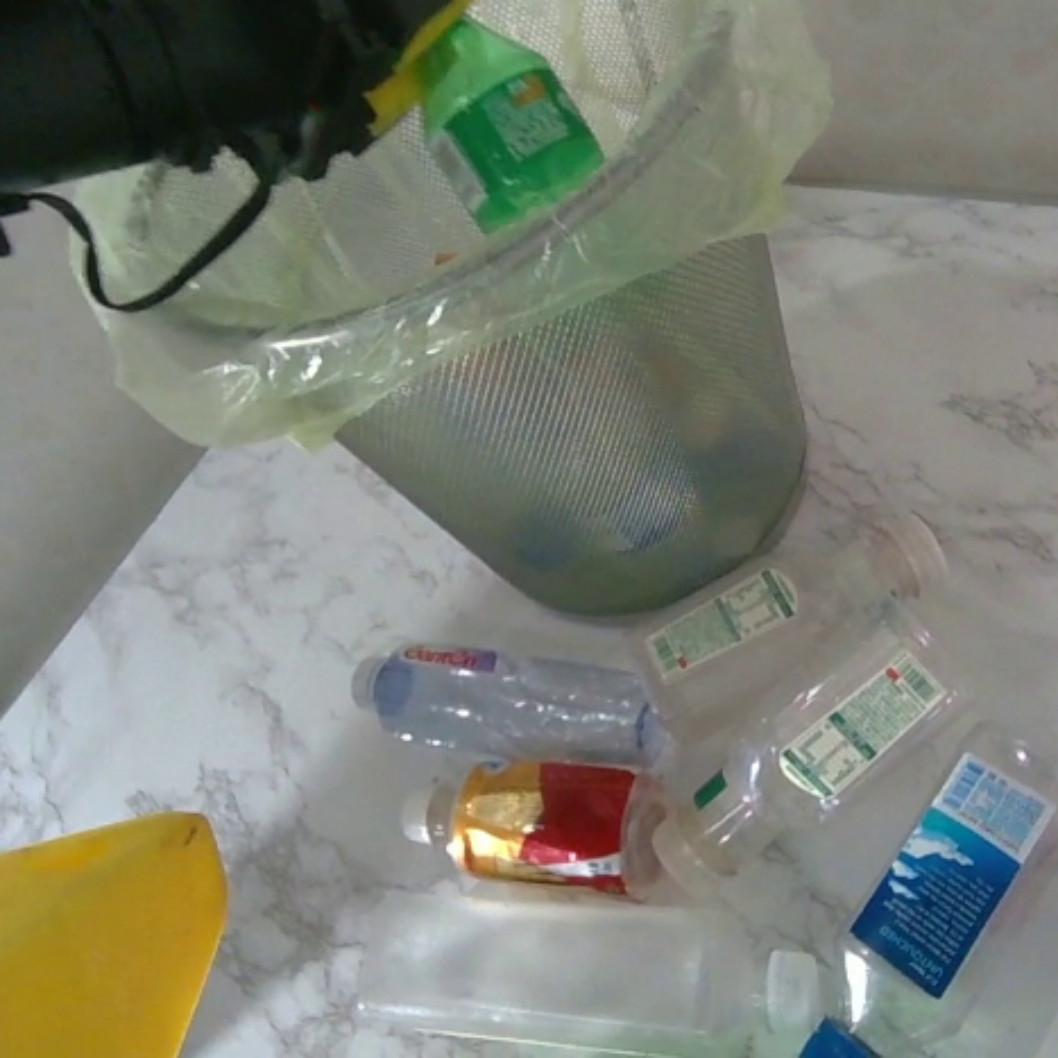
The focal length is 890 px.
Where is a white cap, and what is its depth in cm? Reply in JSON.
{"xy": [796, 979], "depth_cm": 36.2}
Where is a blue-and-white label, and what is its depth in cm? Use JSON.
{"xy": [957, 866], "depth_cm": 35.2}
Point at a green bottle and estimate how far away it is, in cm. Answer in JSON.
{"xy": [513, 146], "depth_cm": 34.5}
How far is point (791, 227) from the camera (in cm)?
64.8
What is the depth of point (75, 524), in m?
0.73
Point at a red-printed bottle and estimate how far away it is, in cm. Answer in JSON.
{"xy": [569, 825], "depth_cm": 40.8}
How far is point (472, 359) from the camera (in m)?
0.31
